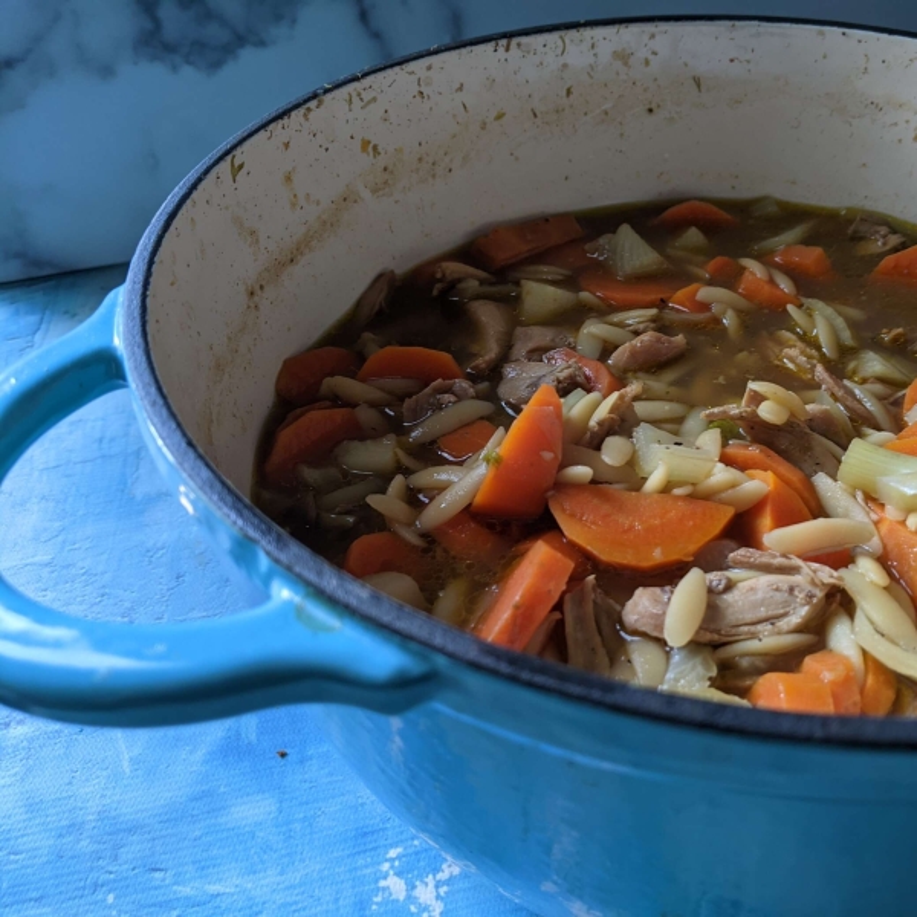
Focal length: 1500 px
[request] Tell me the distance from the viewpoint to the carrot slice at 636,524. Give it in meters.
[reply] 0.292 m.
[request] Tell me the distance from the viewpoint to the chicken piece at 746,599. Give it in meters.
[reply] 0.275 m.
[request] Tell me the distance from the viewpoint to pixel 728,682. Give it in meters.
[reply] 0.270 m.
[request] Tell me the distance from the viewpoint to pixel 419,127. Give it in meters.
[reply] 0.366 m.
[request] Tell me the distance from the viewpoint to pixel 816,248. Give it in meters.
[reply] 0.384 m.
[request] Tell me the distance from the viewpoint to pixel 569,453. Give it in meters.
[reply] 0.309 m.
